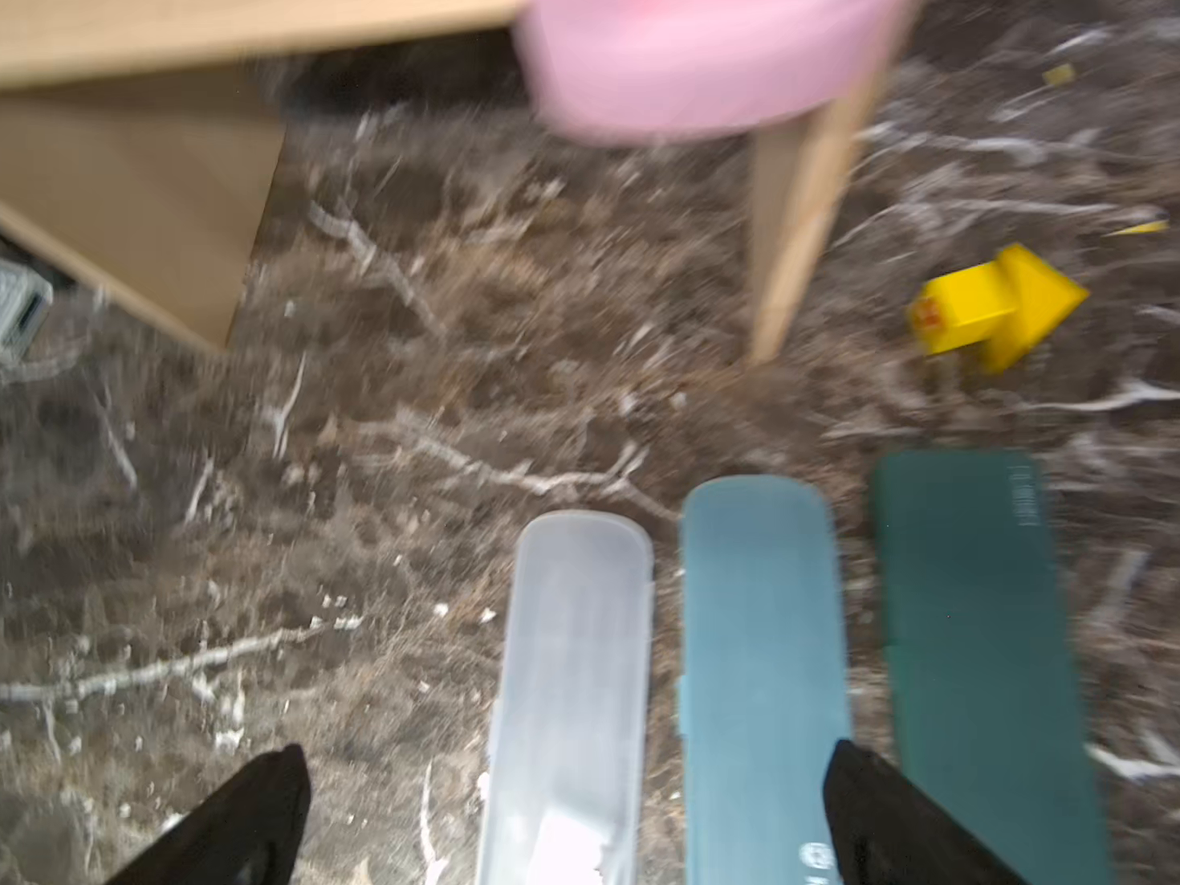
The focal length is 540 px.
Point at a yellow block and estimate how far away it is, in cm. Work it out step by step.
Pixel: (960, 307)
Edges: (949, 273), (972, 342)
Size in pixels = √((972 - 949)² + (342 - 273)²) = 73 px
True size ≈ 3.7 cm
Depth = focal length · true size / size in pixels = 540 · 3.7 / 73 = 27.4 cm
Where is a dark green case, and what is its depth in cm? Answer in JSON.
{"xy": [981, 669], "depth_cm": 24.0}
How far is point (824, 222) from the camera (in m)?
0.215
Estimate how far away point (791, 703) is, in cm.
26.0
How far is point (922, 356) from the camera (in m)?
0.306
